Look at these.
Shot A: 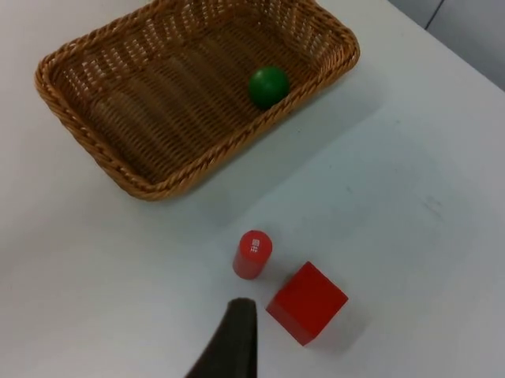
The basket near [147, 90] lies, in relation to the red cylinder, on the left side of it in the image.
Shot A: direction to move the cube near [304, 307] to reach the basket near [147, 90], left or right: left
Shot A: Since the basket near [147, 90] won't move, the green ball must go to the left in the image to meet it.
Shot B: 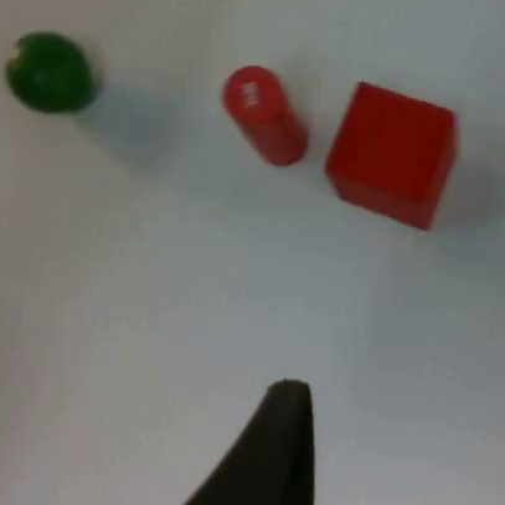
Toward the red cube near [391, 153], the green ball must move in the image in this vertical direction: down.
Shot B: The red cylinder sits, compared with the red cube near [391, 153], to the left in the photo.
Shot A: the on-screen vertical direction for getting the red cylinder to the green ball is up
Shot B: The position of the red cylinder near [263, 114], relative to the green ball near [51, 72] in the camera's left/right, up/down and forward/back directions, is 10.9 centimeters right, 2.6 centimeters down and 3.9 centimeters back.
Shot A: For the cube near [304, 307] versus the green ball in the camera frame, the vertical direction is down.
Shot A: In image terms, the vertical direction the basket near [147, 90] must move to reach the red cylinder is down.
